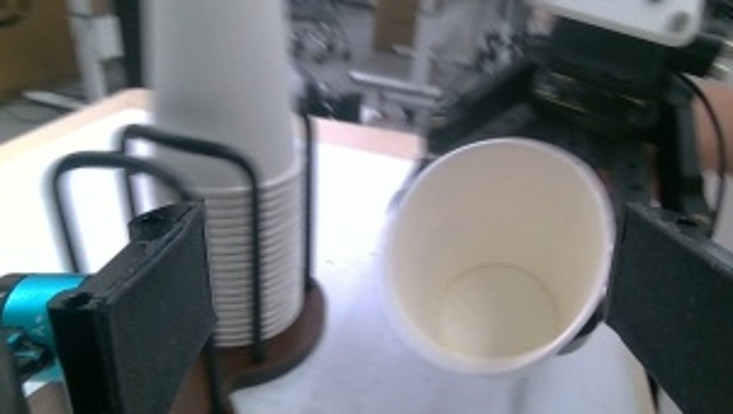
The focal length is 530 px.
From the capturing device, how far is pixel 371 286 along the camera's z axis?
0.35m

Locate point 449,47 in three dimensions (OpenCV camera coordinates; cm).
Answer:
(54.4, -104.9, 351.1)

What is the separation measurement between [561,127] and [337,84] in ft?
8.94

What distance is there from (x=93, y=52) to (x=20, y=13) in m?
0.40

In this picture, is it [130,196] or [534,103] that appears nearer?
[534,103]

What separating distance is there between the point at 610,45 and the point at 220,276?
191mm

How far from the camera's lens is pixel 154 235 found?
85mm

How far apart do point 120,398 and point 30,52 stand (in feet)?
8.43

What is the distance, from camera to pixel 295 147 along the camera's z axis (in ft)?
0.84

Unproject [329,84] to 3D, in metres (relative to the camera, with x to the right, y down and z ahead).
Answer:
(-0.196, -0.654, 2.835)

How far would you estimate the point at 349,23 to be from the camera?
3839 millimetres

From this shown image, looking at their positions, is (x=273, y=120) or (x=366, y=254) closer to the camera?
(x=273, y=120)

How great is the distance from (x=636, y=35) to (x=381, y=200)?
0.988ft

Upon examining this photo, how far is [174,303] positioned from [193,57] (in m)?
0.15

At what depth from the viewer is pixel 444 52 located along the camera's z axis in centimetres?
352.4

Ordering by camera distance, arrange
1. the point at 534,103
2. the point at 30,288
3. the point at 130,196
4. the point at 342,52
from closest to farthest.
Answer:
the point at 30,288, the point at 534,103, the point at 130,196, the point at 342,52

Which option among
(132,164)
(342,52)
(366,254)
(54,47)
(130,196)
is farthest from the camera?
(342,52)

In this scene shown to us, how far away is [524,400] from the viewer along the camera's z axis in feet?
0.91

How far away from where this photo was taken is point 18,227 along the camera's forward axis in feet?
1.24

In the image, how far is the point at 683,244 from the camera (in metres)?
0.09

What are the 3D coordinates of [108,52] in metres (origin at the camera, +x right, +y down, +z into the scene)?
(-0.988, -0.591, 2.016)

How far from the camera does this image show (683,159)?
19.6 centimetres

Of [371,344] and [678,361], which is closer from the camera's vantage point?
[678,361]
